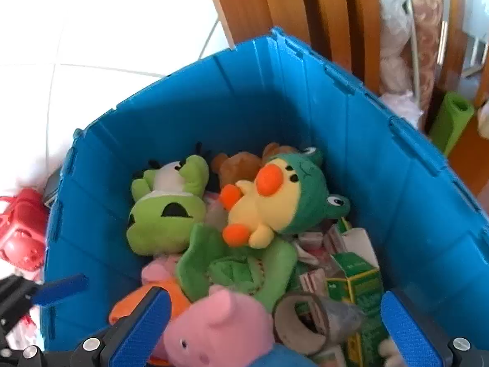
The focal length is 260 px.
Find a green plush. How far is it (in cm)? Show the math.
Pixel: (257, 272)
Edges: (180, 259), (288, 279)
Apparent size = sqrt((288 - 180)^2 + (279 - 259)^2) = 110 px
Actual size ≈ 14.3 cm
Distance = focal length * actual size / apparent size = 260 * 14.3 / 110 = 33.8 cm
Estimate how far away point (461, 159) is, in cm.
100.6
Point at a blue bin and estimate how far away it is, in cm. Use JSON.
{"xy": [259, 93], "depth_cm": 42.3}
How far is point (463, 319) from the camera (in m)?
0.161
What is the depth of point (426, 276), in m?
0.207
